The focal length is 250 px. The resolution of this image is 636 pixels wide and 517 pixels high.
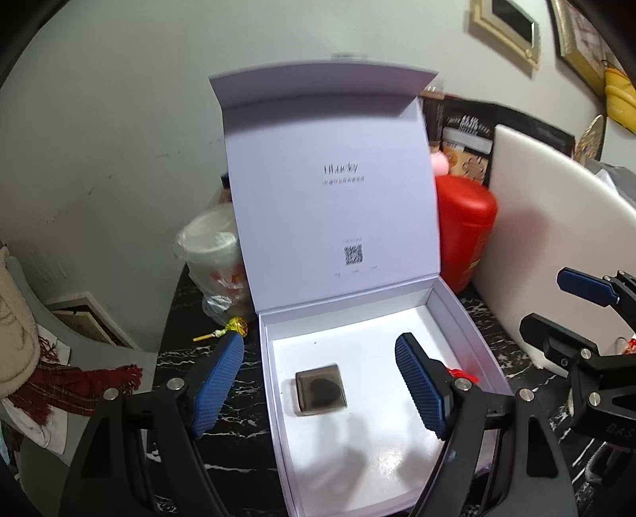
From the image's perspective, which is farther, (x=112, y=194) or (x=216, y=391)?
(x=112, y=194)

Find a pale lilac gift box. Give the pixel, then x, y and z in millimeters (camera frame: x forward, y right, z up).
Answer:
[469, 330], at (227, 170, -69)

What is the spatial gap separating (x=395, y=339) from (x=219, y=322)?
229 millimetres

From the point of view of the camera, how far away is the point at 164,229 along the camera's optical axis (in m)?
0.429

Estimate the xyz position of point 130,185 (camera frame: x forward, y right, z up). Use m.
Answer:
(0.352, -0.365, 0.164)

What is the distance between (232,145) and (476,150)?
333 mm

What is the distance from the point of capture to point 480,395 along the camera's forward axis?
6.1cm

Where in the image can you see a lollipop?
[231,325]

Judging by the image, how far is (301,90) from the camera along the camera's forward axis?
201 millimetres

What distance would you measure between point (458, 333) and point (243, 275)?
0.853 feet

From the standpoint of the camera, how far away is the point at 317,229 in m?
0.243

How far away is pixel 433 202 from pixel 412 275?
9.1 cm

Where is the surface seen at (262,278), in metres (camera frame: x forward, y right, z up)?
(0.247, -0.056, -0.010)

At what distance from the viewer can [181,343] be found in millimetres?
293

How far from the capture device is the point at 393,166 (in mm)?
239

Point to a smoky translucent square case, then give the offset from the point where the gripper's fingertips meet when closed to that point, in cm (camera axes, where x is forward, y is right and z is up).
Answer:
(320, 390), offset (8.0, 0.4, -8.0)

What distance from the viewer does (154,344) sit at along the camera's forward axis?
0.690 m

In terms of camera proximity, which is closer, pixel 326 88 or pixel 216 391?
pixel 216 391

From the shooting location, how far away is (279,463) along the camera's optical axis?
14.5 cm

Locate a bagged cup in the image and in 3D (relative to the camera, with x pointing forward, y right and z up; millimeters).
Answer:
(215, 259), at (238, -105, 10)

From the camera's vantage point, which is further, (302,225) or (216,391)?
(302,225)
